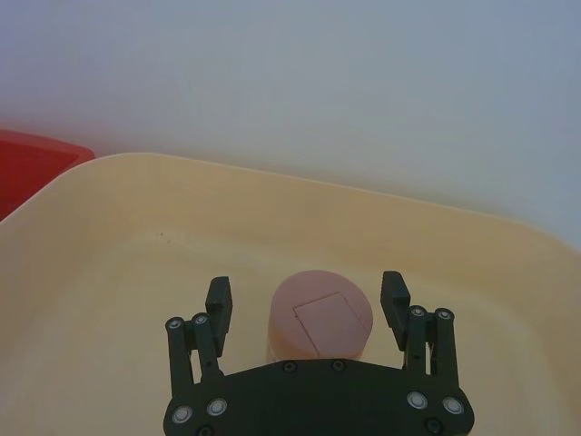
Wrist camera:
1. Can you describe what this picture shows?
A dark two-fingered gripper is reaching into a container, with its fingers open on either side of a round-topped object. Part of another container can be seen at the left edge. A plain, pale surface fills the background.
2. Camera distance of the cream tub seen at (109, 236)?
Around 10.8 inches.
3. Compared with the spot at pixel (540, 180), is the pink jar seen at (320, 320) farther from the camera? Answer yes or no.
No.
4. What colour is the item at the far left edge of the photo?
Red
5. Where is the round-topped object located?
It is inside a smooth, pale container with rounded corners.
